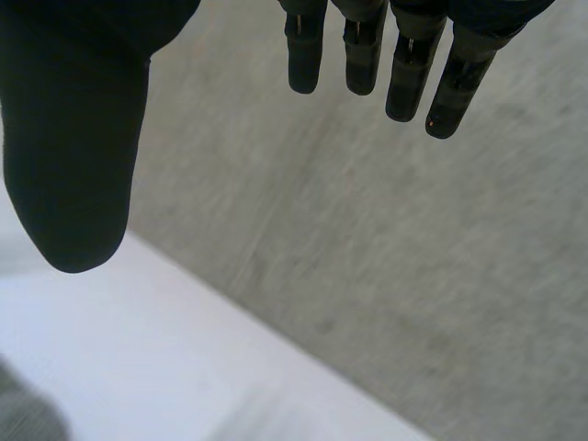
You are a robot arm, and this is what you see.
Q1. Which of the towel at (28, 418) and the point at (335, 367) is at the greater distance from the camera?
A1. the point at (335, 367)

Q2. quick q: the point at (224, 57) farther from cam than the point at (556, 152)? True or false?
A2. true

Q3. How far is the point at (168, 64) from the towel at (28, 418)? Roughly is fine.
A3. 0.70m

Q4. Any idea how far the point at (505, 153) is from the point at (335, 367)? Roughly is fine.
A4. 0.49m

